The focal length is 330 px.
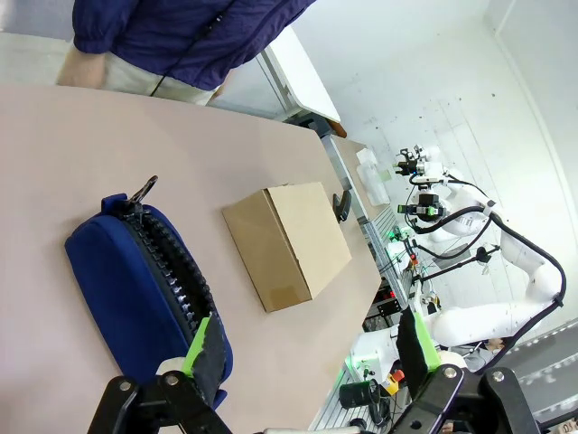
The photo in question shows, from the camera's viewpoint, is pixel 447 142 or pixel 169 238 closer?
pixel 169 238

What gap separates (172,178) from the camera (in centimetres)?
45.5

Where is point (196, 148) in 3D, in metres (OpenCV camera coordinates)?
(-0.156, -0.123, 0.528)

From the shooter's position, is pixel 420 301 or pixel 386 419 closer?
pixel 386 419

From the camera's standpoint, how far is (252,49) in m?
0.568

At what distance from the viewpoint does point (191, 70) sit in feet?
1.855

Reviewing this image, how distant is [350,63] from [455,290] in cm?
266.2

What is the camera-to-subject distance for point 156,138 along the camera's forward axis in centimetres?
45.4

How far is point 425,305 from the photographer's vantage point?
80.15 inches

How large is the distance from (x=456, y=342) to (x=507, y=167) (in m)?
2.890

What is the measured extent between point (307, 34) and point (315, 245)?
2010 millimetres

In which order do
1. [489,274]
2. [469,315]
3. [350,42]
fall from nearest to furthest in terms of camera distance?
[469,315]
[350,42]
[489,274]

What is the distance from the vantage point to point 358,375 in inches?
37.89

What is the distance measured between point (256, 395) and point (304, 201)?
1.111 ft

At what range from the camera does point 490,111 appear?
282.6 centimetres

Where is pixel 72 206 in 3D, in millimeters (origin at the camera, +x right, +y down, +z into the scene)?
(-234, -17, 301)

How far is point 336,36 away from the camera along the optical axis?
2.208 metres

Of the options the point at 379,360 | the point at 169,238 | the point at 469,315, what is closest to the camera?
the point at 169,238

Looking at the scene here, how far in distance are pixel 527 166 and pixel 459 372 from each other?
3.689 metres

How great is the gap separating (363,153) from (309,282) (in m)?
2.024

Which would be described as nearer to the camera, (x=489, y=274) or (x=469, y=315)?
(x=469, y=315)

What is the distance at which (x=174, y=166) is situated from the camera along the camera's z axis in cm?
46.7

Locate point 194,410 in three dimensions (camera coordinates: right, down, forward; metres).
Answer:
(-0.028, 0.055, 0.082)
